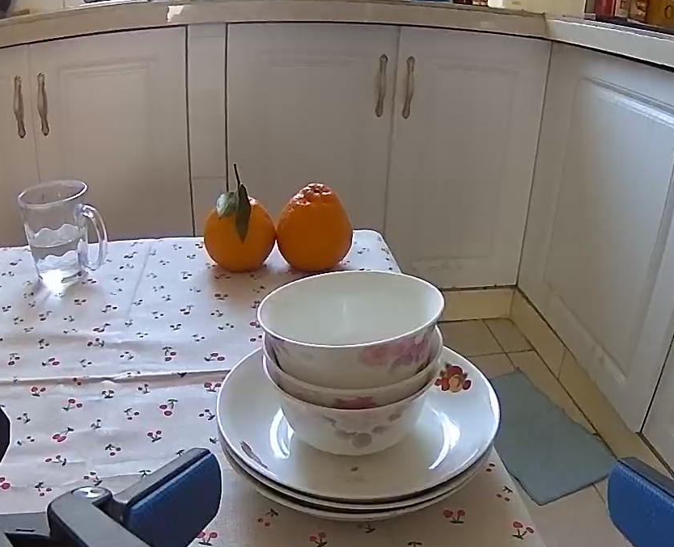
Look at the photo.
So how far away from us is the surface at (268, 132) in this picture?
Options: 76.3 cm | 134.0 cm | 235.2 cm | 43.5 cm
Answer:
134.0 cm
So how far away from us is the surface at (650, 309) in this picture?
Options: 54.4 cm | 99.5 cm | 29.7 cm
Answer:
99.5 cm
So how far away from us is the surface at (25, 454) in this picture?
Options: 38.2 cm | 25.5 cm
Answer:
38.2 cm
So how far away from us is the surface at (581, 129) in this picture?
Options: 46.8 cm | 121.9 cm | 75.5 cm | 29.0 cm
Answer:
121.9 cm
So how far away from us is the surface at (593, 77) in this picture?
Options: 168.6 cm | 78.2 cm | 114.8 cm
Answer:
114.8 cm
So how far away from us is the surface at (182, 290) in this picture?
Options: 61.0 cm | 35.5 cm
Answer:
61.0 cm
